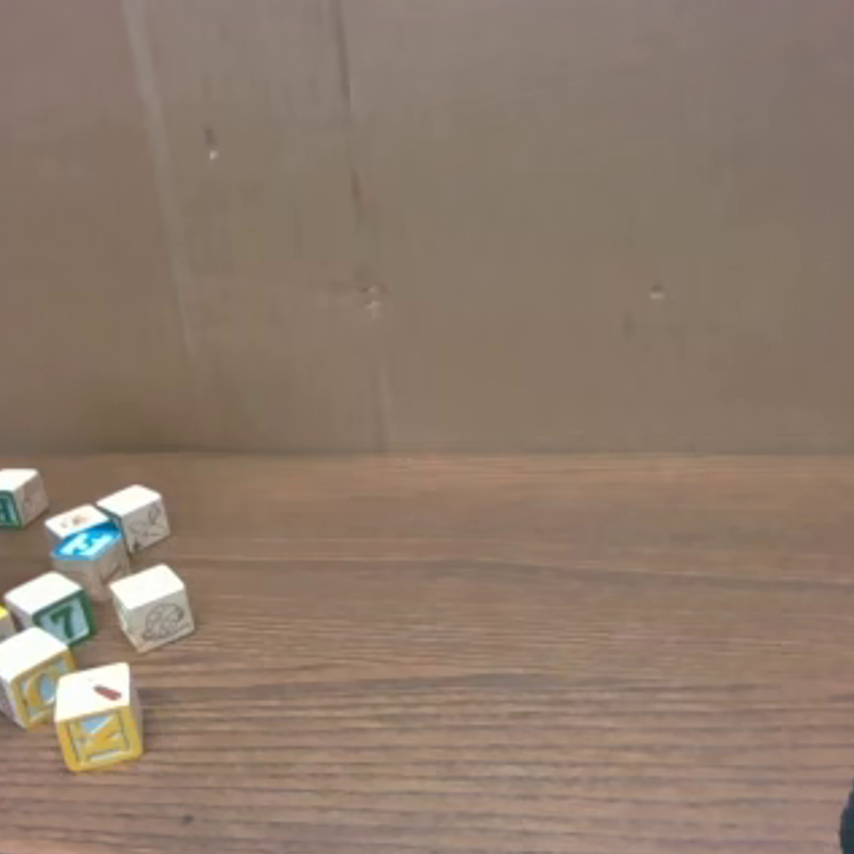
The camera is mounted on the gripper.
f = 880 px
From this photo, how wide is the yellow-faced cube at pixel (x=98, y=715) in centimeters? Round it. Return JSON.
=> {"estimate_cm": 3}
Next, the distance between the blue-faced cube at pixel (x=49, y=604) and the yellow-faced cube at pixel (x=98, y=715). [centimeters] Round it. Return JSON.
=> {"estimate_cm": 10}
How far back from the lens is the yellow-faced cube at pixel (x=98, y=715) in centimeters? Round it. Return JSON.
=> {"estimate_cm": 36}
